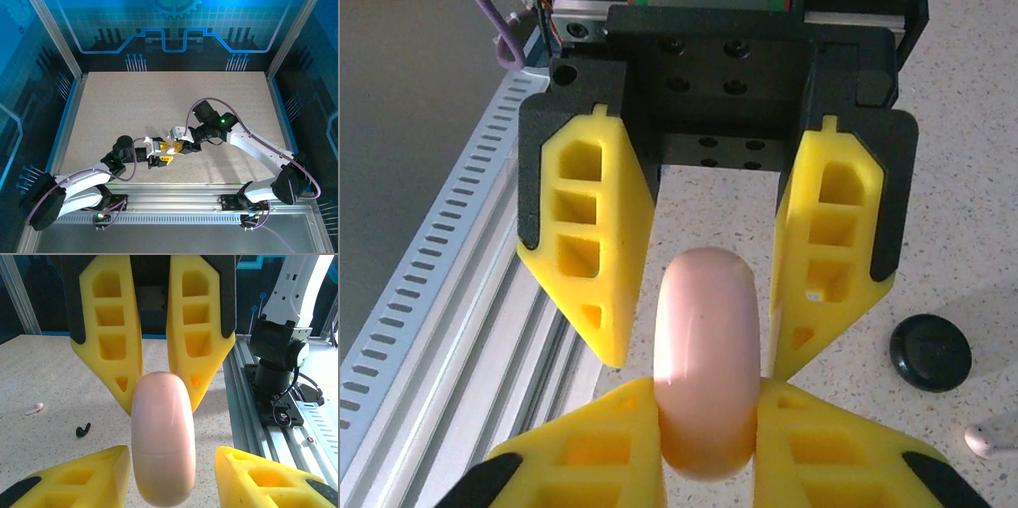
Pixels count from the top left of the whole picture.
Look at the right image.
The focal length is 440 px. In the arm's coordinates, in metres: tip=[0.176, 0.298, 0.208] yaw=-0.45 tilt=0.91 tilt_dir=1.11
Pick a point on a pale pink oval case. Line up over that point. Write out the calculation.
Pale pink oval case: at (702, 333)
Where the gripper would land: (708, 405)
Gap right in the picture ≈ -0.001 m
Gap up in the picture ≈ 0.011 m
Picture right, in the arm's axes = (cos(yaw), sin(yaw)) = (cos(-0.45), sin(-0.45)) = (0.900, -0.435)
Picture up, in the arm's axes = (-sin(yaw), cos(yaw)) = (0.435, 0.900)
Move = gap right × picture right + gap up × picture up = -0.001 × (0.900, -0.435) + 0.011 × (0.435, 0.900) = (0.004, 0.010) m
Target = tip + move = (0.176, 0.298) + (0.004, 0.010) = (0.180, 0.308) m
Distance to move = √(0.004² + 0.010²) = 0.011 m
Already lined up (within 0.02 m)? 0.011 < 0.02, so yes
